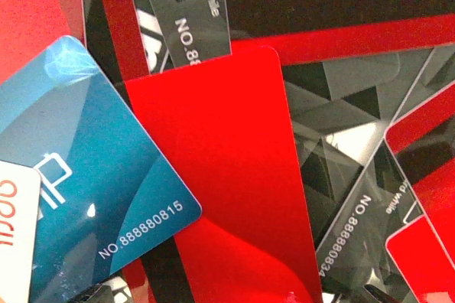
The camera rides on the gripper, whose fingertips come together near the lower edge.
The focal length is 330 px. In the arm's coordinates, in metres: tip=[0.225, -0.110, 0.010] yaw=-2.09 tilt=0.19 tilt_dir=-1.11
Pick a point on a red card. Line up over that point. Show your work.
Red card: at (229, 302)
Going straight down, the gripper lands at: (233, 299)
Gap right in the picture ≈ -0.001 m
Gap up in the picture ≈ -0.002 m
Picture right, in the arm's axes = (cos(yaw), sin(yaw)) = (cos(-2.09), sin(-2.09)) = (-0.496, -0.868)
Picture up, in the arm's axes = (-sin(yaw), cos(yaw)) = (0.868, -0.496)
Move = gap right × picture right + gap up × picture up = -0.001 × (-0.496, -0.868) + (-0.002) × (0.868, -0.496) = (-0.001, 0.002) m
New position = tip + move = (0.225, -0.110) + (-0.001, 0.002) = (0.224, -0.108) m
Length of the move = √((-0.001)² + 0.002²) = 0.002 m
Lined up already (within 0.02 m)? 0.002 < 0.02, so yes
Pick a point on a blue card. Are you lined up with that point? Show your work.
Blue card: at (53, 122)
Going straight down, the gripper lands at: (233, 299)
Gap right in the picture ≈ -0.042 m
Gap up in the picture ≈ 0.052 m
Picture right, in the arm's axes = (cos(yaw), sin(yaw)) = (cos(-2.09), sin(-2.09)) = (-0.496, -0.868)
Picture up, in the arm's axes = (-sin(yaw), cos(yaw)) = (0.868, -0.496)
Move = gap right × picture right + gap up × picture up = -0.042 × (-0.496, -0.868) + 0.052 × (0.868, -0.496) = (0.066, 0.011) m
New position = tip + move = (0.225, -0.110) + (0.066, 0.011) = (0.291, -0.099) m
Length of the move = √(0.066² + 0.011²) = 0.067 m
Lined up (within 0.02 m)? 0.067 ≥ 0.02, so no
